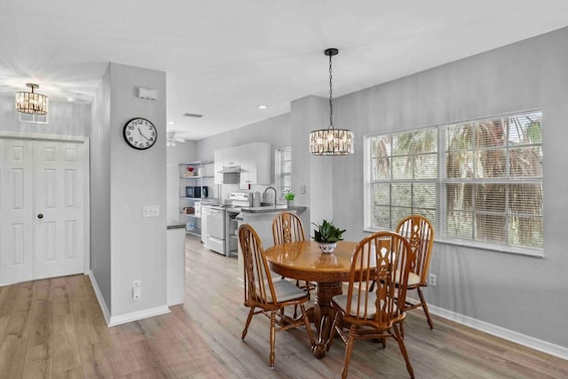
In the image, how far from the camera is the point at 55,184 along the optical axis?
180 inches

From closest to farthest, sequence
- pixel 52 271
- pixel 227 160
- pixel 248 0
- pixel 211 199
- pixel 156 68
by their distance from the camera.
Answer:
pixel 248 0 < pixel 156 68 < pixel 52 271 < pixel 227 160 < pixel 211 199

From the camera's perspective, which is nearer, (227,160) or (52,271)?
(52,271)

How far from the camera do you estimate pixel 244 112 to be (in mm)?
5525

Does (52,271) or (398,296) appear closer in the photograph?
(398,296)

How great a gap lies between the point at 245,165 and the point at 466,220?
406cm

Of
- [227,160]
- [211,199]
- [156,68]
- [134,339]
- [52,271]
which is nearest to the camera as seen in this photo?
[134,339]

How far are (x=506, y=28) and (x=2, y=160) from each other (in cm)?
577

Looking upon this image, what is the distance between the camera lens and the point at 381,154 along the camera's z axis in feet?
13.4

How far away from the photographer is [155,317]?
10.8ft

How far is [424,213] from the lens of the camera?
3.62 m

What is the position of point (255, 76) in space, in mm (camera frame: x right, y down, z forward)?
(-327, -1274, 3704)

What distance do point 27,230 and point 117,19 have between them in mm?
3547

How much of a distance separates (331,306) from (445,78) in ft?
8.23

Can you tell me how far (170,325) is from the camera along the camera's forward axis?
311 cm

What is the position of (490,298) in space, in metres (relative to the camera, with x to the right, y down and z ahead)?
(1.86, 0.98, 3.03)

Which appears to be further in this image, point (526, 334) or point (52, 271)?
point (52, 271)

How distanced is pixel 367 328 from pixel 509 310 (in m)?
1.24

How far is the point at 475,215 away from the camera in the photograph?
3235mm

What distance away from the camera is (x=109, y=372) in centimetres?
232

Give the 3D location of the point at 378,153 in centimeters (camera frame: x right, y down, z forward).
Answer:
(117, -45, 412)

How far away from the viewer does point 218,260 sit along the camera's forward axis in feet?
18.6

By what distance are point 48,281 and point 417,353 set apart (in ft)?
15.2
